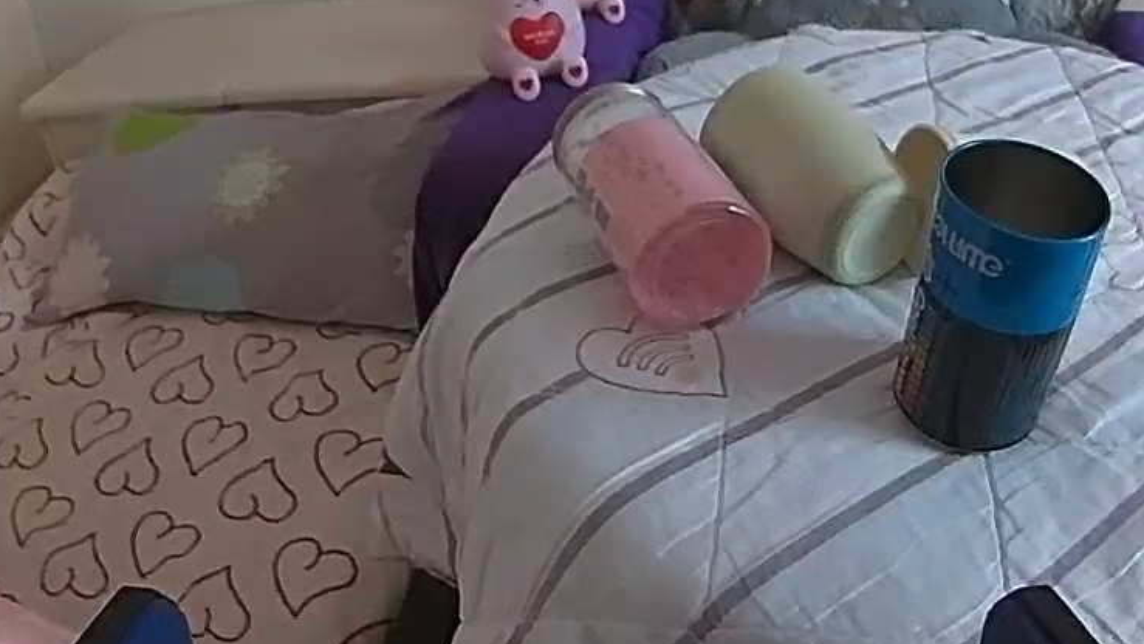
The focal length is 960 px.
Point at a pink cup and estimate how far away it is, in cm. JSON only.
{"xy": [664, 205], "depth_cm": 40.8}
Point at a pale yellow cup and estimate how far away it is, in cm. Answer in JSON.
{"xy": [811, 174], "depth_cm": 43.4}
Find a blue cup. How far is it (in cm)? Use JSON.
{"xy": [1000, 294], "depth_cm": 30.9}
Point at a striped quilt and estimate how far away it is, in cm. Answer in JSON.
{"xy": [912, 542], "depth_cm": 32.7}
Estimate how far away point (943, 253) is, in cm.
32.2
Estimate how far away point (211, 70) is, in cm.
148.6
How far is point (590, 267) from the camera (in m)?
0.48
